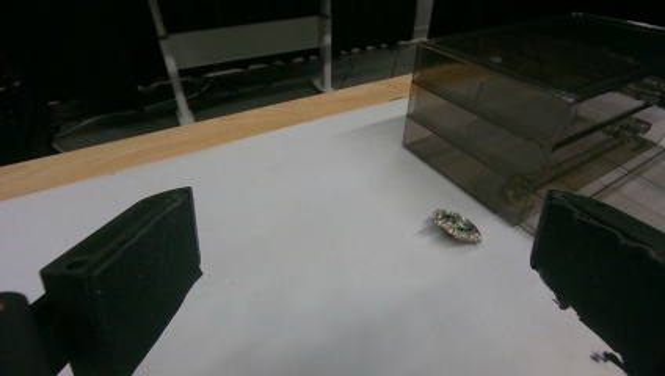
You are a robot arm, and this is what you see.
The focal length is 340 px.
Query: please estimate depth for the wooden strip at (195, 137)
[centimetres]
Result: about 38.7 cm
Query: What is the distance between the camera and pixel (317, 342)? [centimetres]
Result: about 19.1 cm
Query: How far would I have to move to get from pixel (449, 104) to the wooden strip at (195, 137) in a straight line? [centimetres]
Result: about 27.5 cm
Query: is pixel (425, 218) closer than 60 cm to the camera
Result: yes
